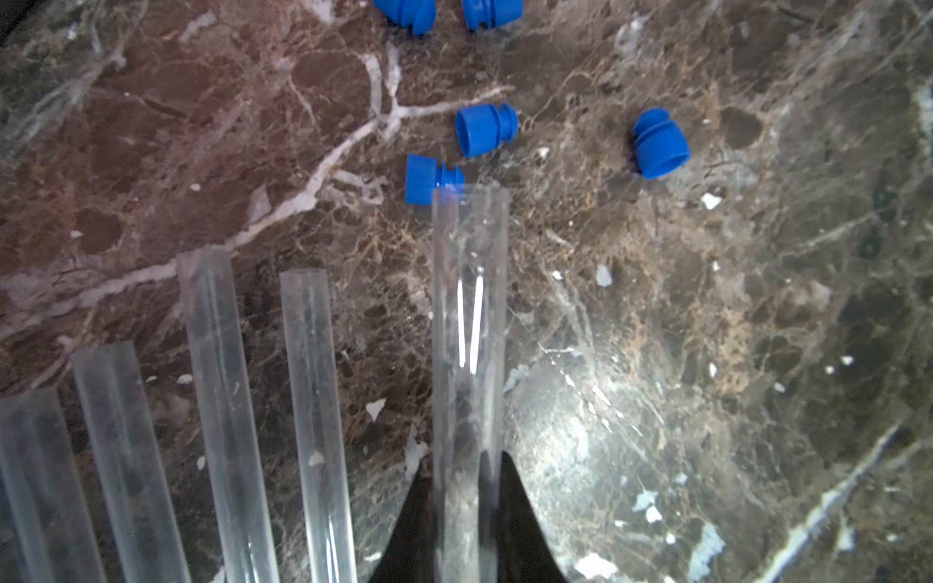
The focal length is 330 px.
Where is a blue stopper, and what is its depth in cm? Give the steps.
Location: (662, 150)
Opposite edges: (646, 111), (669, 172)
Apparent span = sqrt((669 - 646)**2 + (172 - 111)**2) = 65 px
Physical span ~ 2.3 cm
Depth = focal length * physical span / apparent span = 330 * 2.3 / 65 = 11.7 cm
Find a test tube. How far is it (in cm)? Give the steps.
Location: (205, 270)
Opposite edges: (201, 421), (252, 413)
Apparent span = sqrt((252 - 201)**2 + (421 - 413)**2) = 52 px
Physical span ~ 1.9 cm
Depth = focal length * physical span / apparent span = 330 * 1.9 / 52 = 12.1 cm
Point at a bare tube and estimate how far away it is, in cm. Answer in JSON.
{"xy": [474, 440], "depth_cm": 10.3}
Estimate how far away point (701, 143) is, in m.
0.129
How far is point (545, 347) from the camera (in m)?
0.125
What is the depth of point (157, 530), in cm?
11.8
